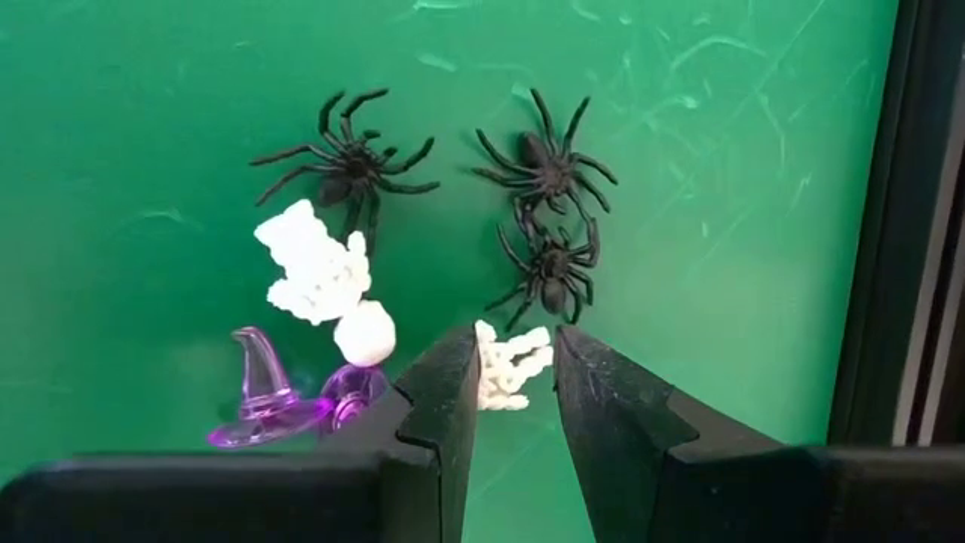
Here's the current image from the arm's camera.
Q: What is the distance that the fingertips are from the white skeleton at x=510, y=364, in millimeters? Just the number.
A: 7
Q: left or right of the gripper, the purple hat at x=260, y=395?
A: left
